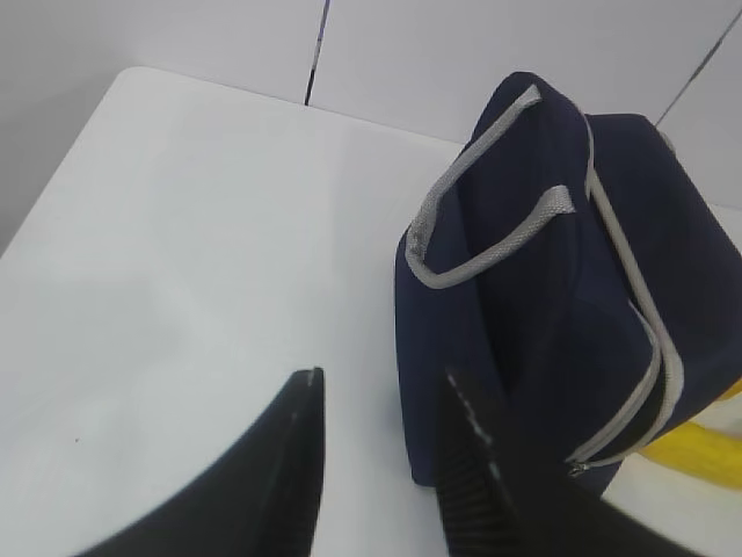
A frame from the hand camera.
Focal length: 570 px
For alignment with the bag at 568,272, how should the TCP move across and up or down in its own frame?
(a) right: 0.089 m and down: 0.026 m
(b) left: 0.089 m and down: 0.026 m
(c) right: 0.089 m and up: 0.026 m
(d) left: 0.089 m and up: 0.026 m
a
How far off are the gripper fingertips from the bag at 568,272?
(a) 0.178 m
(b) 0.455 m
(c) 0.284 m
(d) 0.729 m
a
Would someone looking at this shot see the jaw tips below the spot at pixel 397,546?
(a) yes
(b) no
b
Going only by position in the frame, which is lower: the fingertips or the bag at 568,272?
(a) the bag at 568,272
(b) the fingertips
b
